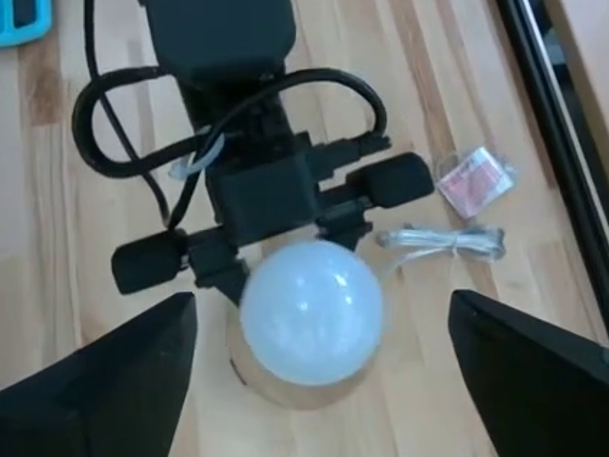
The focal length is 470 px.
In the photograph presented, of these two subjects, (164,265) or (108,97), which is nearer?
(164,265)

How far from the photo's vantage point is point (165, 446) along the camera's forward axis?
0.288ft

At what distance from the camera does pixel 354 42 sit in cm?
56.7

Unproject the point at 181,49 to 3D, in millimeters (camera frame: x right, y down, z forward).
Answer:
(-52, -75, 197)

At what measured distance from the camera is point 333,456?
0.44 m

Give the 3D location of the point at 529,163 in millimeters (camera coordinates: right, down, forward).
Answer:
(256, -74, 539)

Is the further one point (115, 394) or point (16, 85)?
point (16, 85)

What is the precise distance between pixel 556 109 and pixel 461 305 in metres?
0.53

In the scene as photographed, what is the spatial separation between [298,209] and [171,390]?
0.450ft

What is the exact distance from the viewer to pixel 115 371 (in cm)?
6.8

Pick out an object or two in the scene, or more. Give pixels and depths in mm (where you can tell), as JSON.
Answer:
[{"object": "small cord", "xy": [440, 242]}, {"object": "bulb", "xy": [310, 315], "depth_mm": 193}, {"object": "crumpled pinkish wrapper", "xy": [477, 178], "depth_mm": 520}]

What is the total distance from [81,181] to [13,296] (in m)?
0.13

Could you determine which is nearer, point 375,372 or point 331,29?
point 375,372

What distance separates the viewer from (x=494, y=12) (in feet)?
1.96

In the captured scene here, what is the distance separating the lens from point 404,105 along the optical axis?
54.7 cm

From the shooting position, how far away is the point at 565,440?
71 mm

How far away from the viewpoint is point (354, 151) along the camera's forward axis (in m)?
0.26

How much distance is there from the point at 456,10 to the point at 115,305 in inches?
20.92
